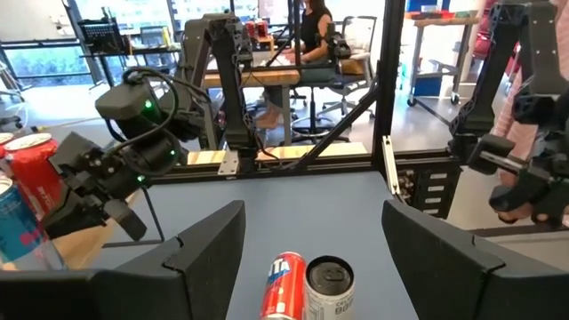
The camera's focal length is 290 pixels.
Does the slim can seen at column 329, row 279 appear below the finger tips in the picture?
Yes.

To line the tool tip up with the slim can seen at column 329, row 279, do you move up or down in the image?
Down, in the camera frame.

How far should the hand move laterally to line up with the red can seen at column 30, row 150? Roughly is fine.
0.34 metres left, roughly.

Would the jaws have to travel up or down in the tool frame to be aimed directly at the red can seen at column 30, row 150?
You'd move down.

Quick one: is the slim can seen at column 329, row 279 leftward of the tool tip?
no

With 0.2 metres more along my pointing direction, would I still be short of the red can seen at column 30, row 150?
yes

